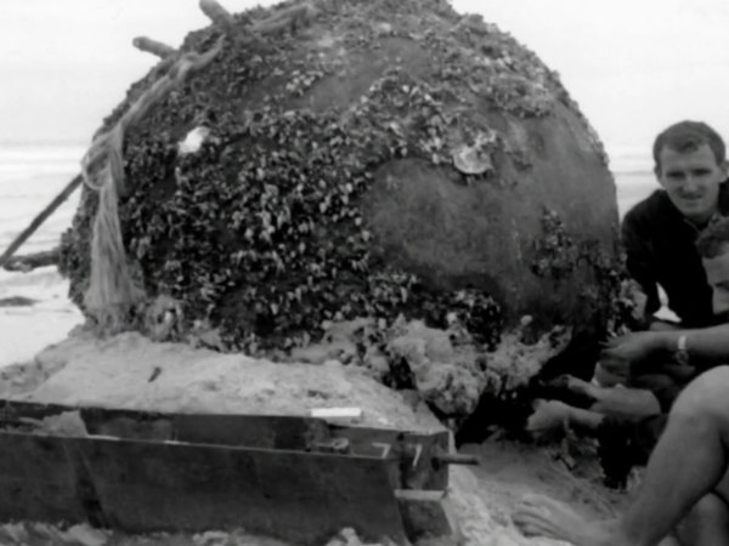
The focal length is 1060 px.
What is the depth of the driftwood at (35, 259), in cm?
389.8
